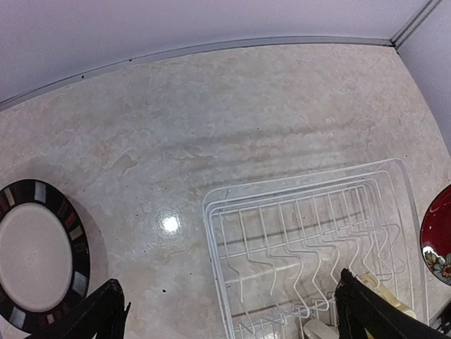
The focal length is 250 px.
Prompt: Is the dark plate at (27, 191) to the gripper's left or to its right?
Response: Should be left.

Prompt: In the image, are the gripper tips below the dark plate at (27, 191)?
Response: Yes.

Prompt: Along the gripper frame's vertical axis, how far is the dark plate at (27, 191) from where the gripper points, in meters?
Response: You'd move 0.064 m down.

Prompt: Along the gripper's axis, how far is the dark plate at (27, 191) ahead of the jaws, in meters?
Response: Roughly 0.179 m ahead of the tips.

